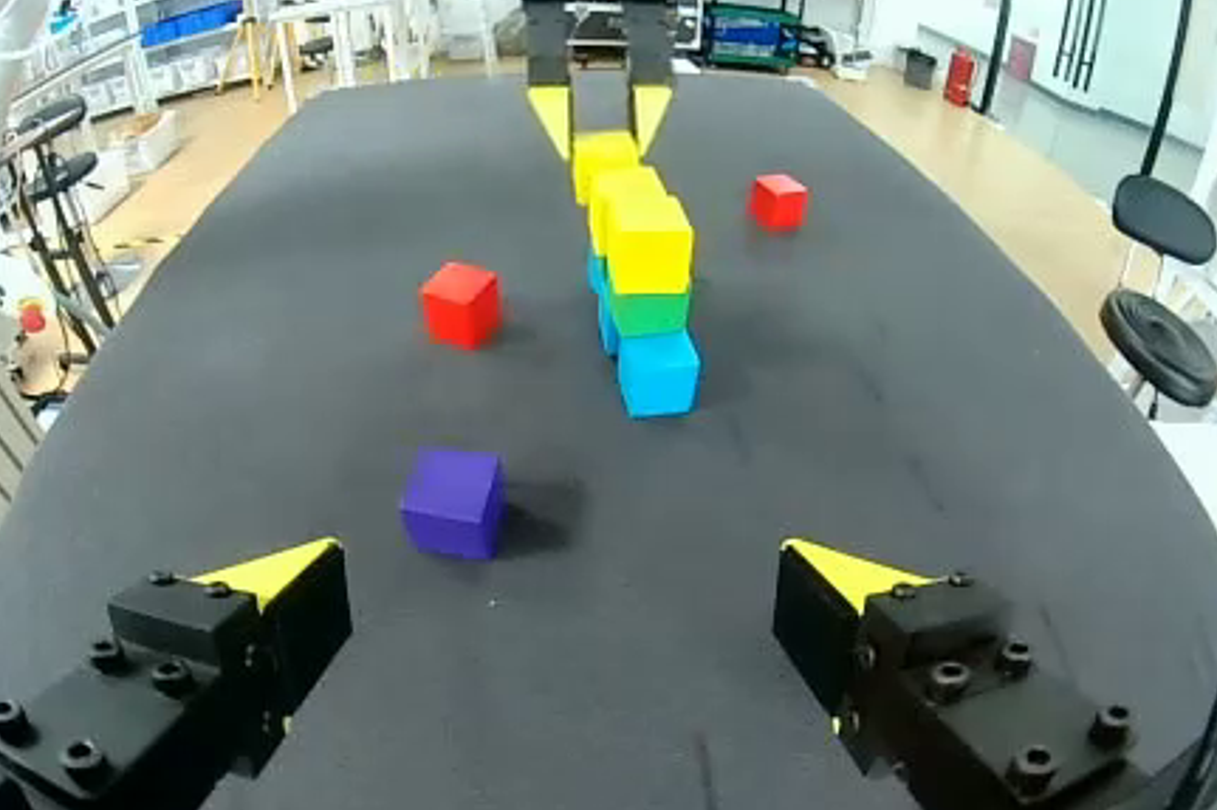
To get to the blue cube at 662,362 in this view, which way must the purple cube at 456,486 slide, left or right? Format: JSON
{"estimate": "right"}
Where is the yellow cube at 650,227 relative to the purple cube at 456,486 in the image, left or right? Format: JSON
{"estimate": "right"}
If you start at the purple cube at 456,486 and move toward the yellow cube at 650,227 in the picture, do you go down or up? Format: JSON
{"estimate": "up"}
